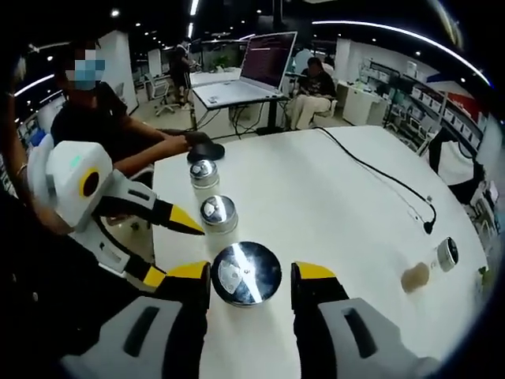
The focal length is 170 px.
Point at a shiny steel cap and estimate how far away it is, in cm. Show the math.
Pixel: (203, 170)
Edge pixels: (190, 173), (217, 173)
Apparent size = 217 − 190 = 27 px
Real size ≈ 4.3 cm
Distance from the camera = focal length × real size ÷ apparent size = 170 × 4.3 ÷ 27 = 27.1 cm
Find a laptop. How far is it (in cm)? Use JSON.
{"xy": [258, 83], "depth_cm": 57.0}
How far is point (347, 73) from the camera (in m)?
3.676
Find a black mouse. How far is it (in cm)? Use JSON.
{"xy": [213, 151], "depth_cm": 41.4}
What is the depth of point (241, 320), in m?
0.169
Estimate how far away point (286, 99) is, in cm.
52.7
